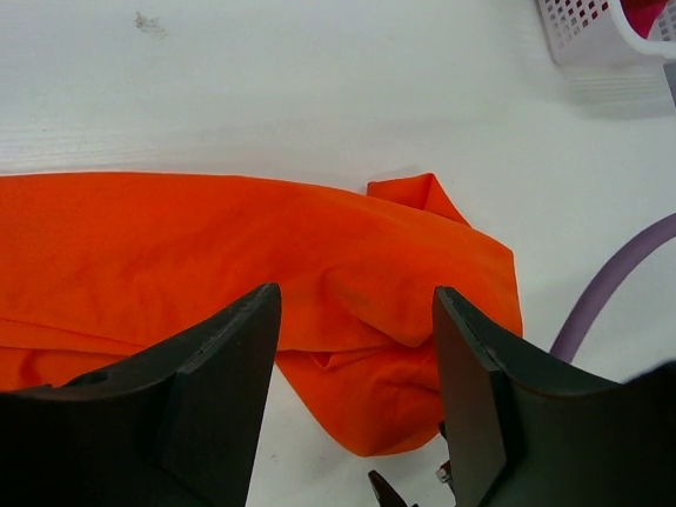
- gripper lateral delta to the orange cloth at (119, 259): Left: 0.14 meters
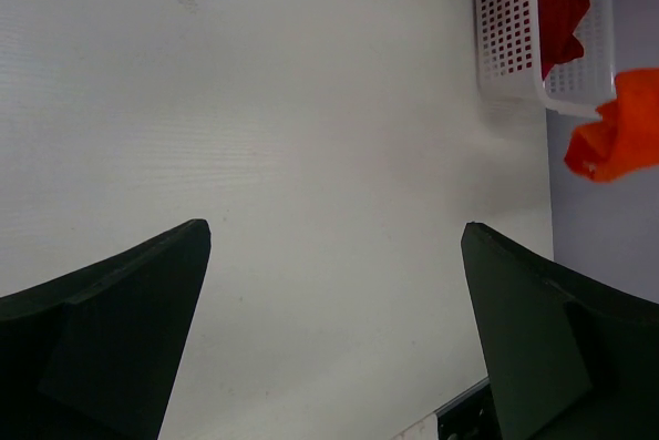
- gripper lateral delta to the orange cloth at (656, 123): Right: 0.26 meters
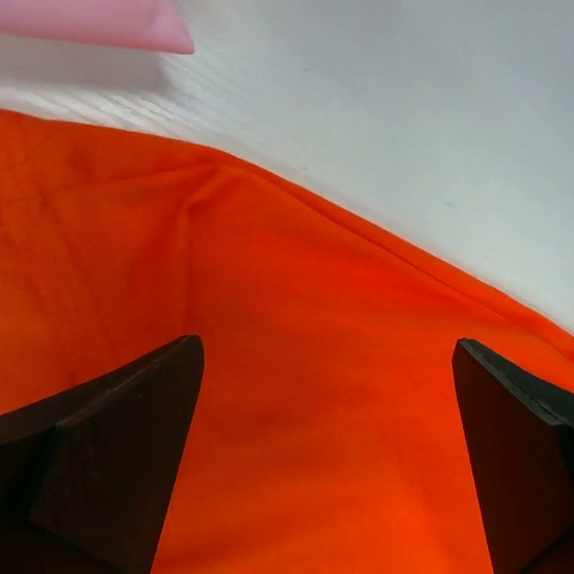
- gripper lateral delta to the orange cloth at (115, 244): Left: 0.08 meters
